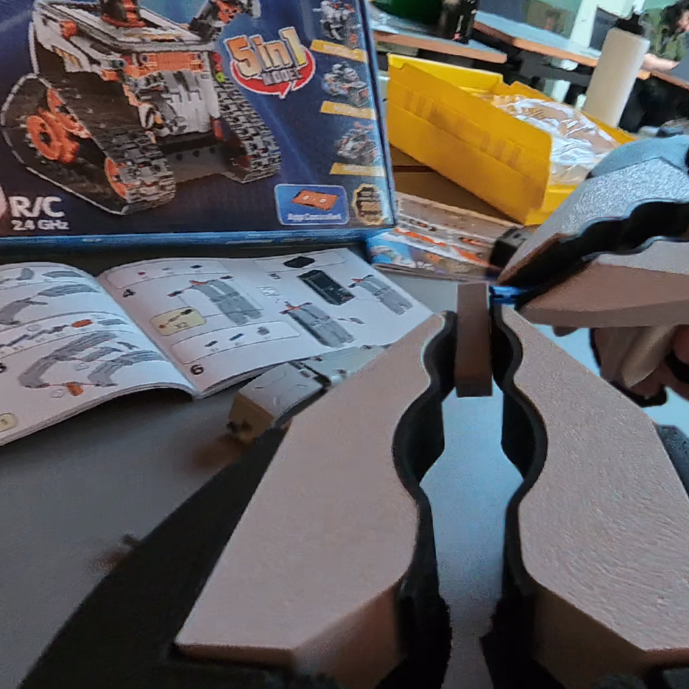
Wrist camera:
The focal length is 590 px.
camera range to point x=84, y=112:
14.7 in
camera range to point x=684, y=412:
14.8 in
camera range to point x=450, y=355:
4.9 in
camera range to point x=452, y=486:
11.4 in
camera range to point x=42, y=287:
13.9 in
